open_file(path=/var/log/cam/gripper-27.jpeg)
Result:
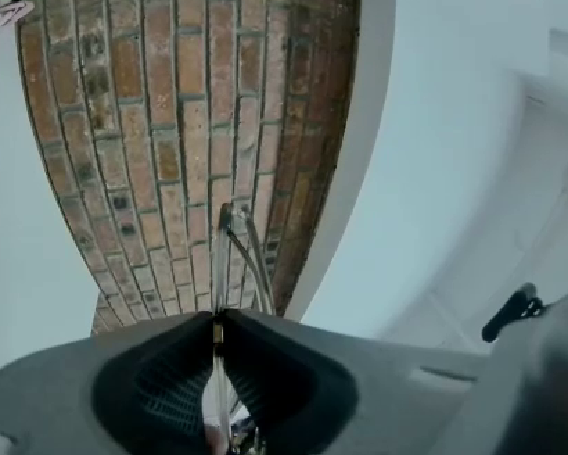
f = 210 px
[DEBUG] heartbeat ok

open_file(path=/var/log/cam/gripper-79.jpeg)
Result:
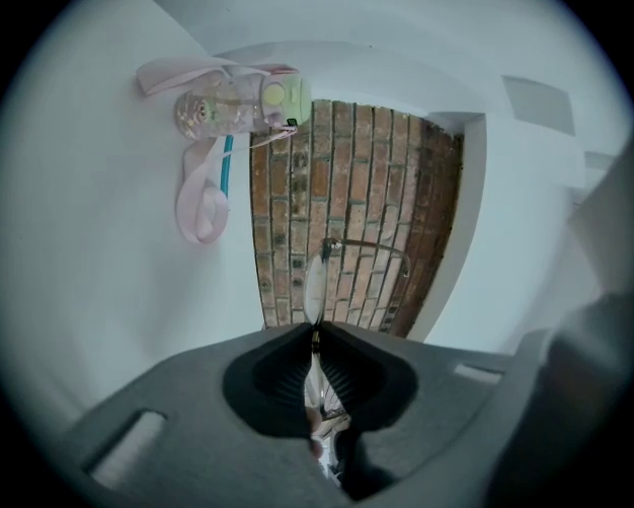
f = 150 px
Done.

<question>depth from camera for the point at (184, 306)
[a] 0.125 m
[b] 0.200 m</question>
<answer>[b] 0.200 m</answer>
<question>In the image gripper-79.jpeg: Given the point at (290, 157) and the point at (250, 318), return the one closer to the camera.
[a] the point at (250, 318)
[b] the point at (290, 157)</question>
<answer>[b] the point at (290, 157)</answer>
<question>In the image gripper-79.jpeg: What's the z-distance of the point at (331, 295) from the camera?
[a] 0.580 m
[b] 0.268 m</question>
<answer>[a] 0.580 m</answer>
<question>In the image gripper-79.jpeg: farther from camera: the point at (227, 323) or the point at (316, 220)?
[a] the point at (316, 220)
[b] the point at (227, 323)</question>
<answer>[a] the point at (316, 220)</answer>
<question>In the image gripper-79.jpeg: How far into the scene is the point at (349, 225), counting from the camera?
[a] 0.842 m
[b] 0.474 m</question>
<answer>[b] 0.474 m</answer>
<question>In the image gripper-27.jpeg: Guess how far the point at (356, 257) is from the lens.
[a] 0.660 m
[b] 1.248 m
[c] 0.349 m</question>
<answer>[a] 0.660 m</answer>
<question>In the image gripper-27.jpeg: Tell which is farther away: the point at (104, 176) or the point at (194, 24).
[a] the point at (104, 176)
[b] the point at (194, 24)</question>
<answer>[a] the point at (104, 176)</answer>
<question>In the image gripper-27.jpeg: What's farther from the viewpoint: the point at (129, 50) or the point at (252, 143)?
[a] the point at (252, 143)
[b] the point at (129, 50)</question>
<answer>[a] the point at (252, 143)</answer>
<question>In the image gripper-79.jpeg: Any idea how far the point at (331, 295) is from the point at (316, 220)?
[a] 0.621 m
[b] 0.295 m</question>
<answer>[b] 0.295 m</answer>
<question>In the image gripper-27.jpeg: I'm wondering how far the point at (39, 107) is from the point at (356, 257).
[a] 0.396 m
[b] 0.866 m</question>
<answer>[b] 0.866 m</answer>
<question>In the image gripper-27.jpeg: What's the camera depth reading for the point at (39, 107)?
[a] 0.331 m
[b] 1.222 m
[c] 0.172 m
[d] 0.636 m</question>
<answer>[c] 0.172 m</answer>
